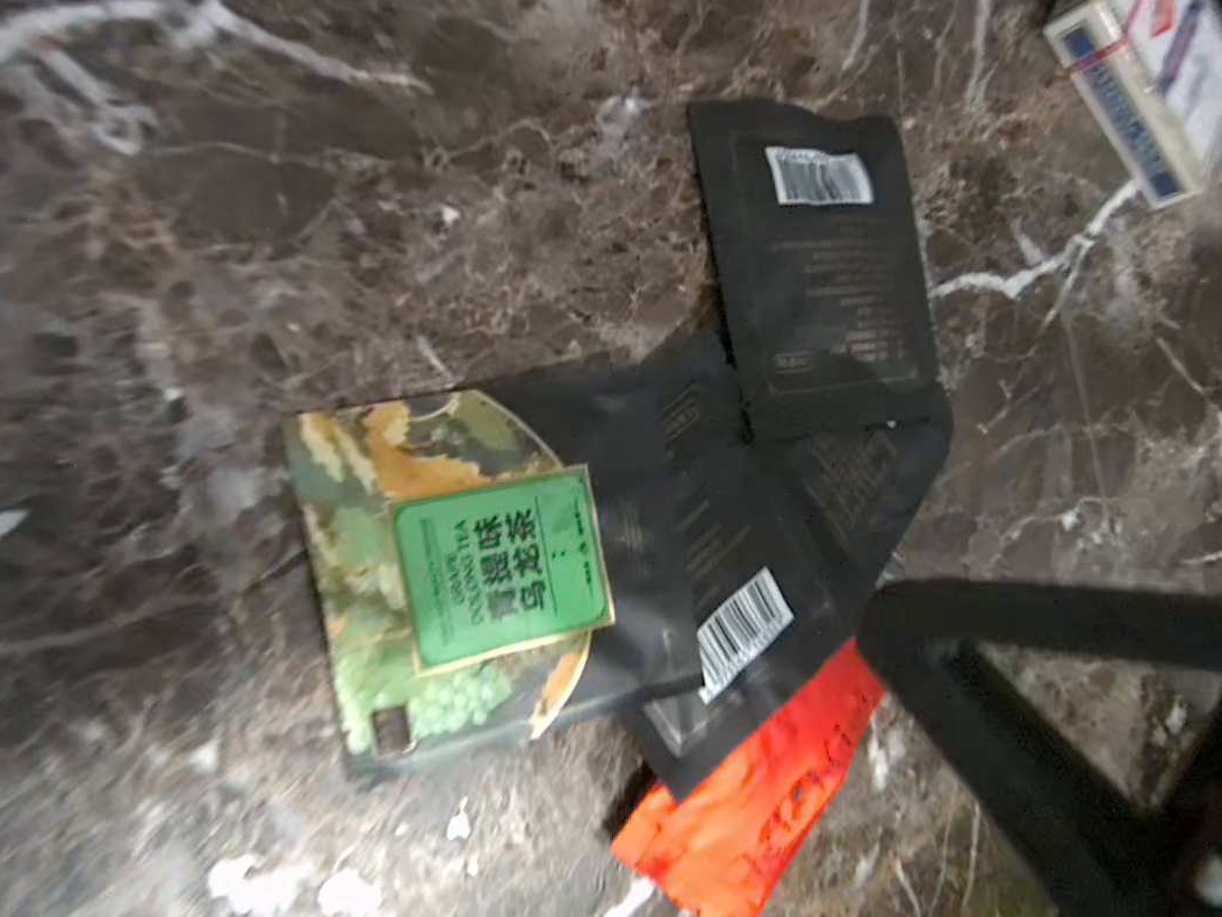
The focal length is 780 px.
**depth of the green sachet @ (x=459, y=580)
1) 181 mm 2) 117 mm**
1

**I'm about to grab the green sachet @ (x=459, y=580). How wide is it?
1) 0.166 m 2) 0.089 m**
2

